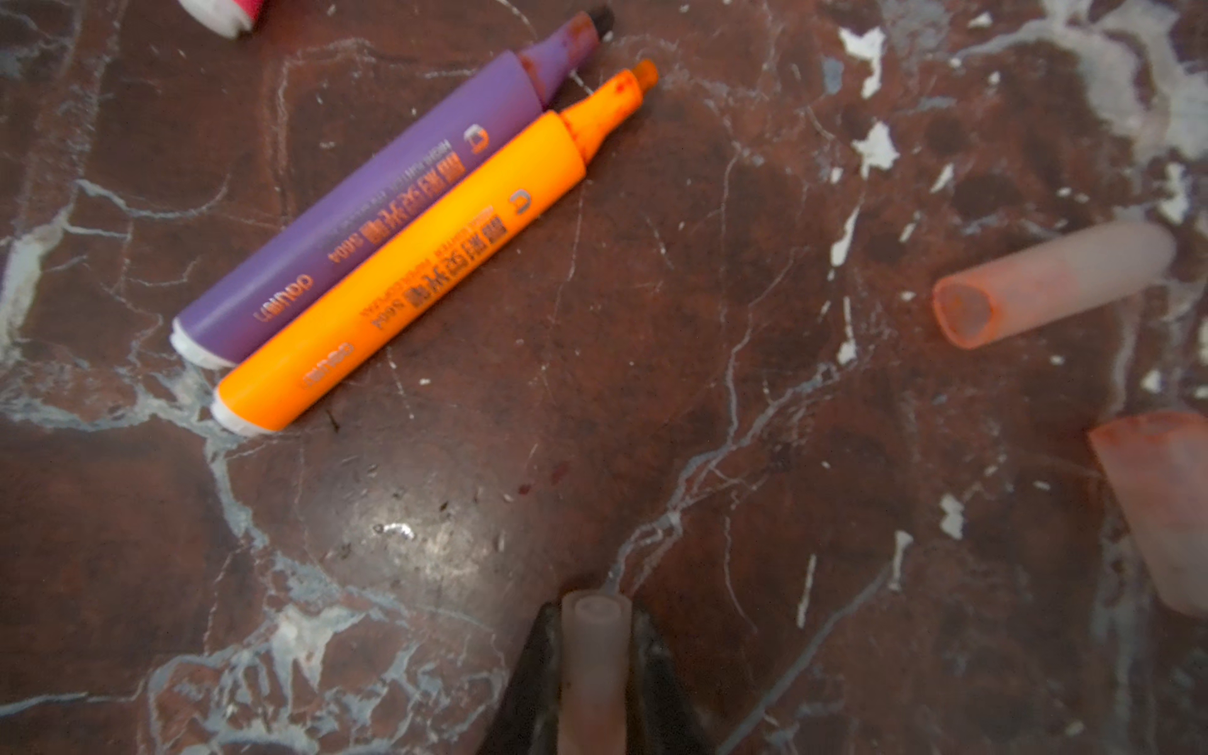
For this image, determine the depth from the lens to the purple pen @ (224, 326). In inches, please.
It's 3.8 in away.

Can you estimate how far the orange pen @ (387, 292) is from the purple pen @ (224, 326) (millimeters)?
Just about 38 mm.

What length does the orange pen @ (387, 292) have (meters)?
Around 0.123 m, longest side.

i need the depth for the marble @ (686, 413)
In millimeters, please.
The camera is 100 mm from the marble @ (686, 413).

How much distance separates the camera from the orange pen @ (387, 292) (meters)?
Looks like 0.094 m.

